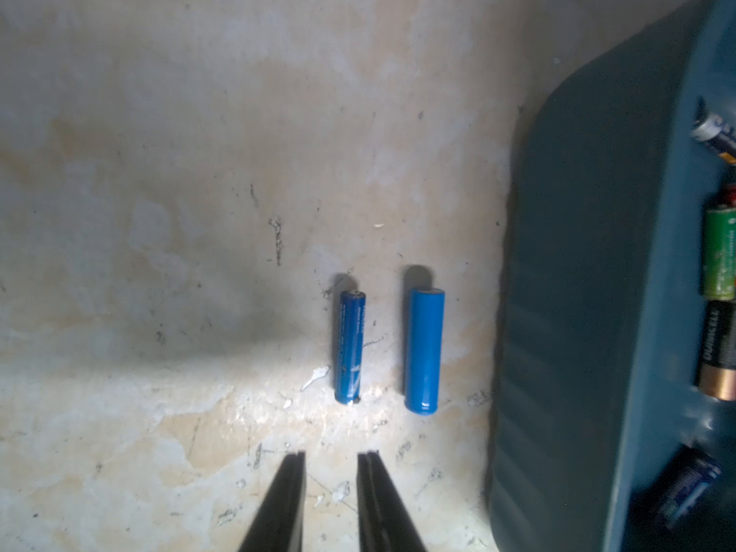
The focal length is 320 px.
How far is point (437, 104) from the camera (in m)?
0.126
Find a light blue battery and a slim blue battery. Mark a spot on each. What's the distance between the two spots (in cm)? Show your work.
Light blue battery: at (424, 350), depth: about 12.9 cm
Slim blue battery: at (350, 345), depth: about 12.6 cm
Difference in the image plane: about 3.0 cm
Depth difference = 12.9 - 12.6 = 0.3 cm
Distance = sqrt(difference in the image plane^2 + depth difference^2) = sqrt(3.0^2 + 0.3^2) = 3.0 cm
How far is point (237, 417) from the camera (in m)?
0.131
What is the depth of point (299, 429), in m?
0.137
